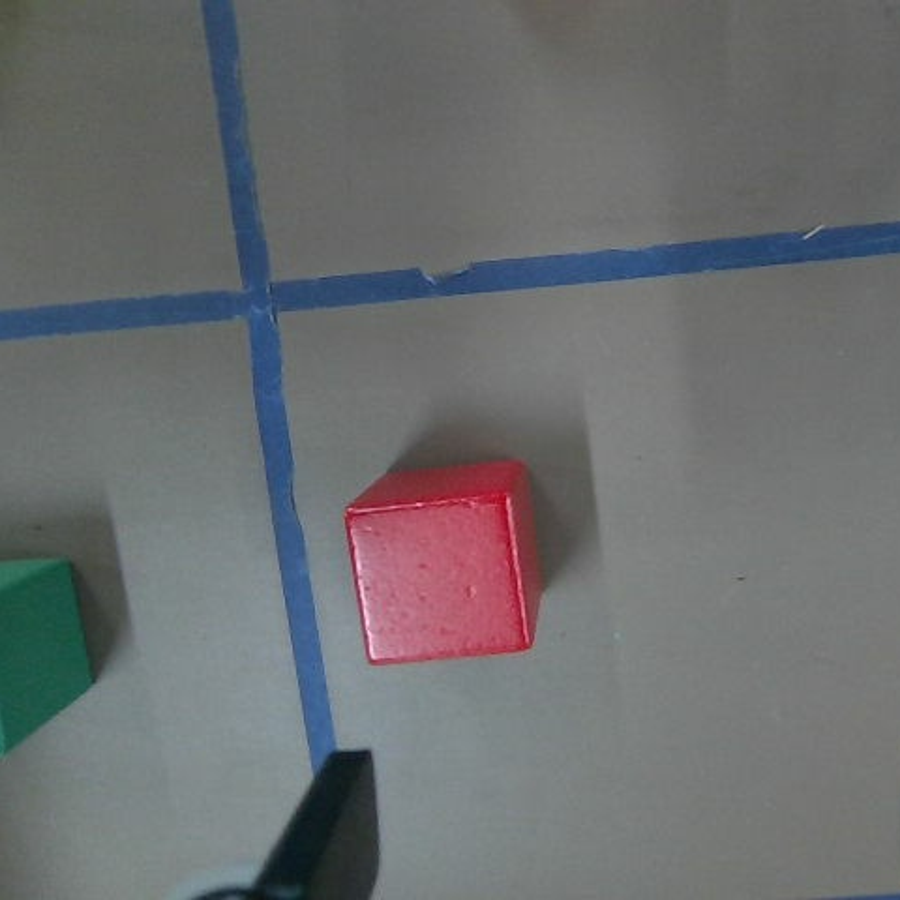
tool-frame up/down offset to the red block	18 mm up
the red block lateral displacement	48 mm to the left
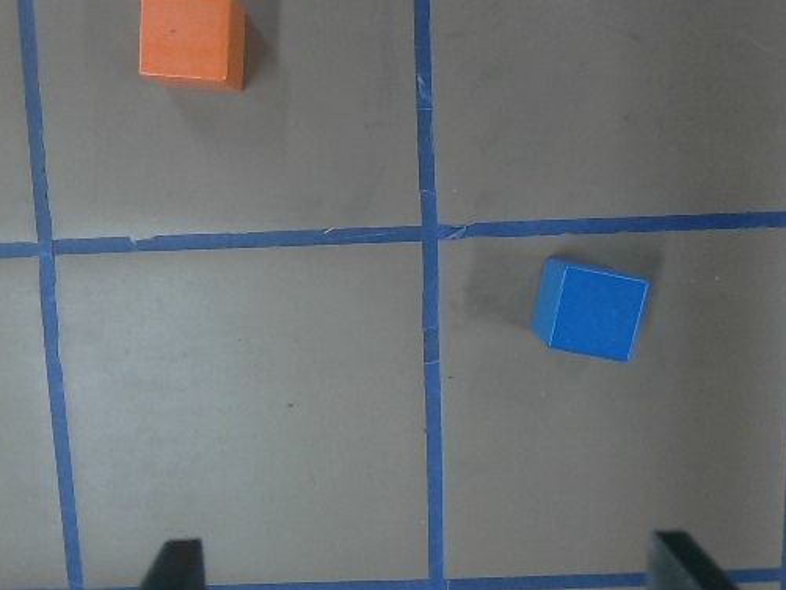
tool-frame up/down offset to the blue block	18 mm up
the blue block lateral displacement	114 mm to the right
